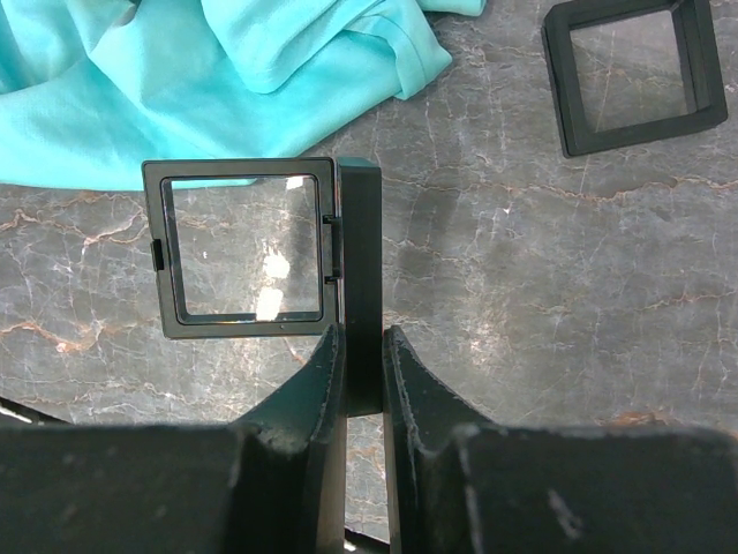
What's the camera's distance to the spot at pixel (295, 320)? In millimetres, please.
~201 mm.
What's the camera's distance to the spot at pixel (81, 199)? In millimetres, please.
~290 mm.
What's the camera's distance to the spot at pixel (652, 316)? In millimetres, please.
~251 mm.
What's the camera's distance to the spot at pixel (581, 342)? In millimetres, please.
~256 mm.
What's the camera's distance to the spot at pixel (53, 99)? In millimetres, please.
~262 mm.
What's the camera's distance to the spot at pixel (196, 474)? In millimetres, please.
~33 mm.
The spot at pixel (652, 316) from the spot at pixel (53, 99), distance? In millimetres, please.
~330 mm.
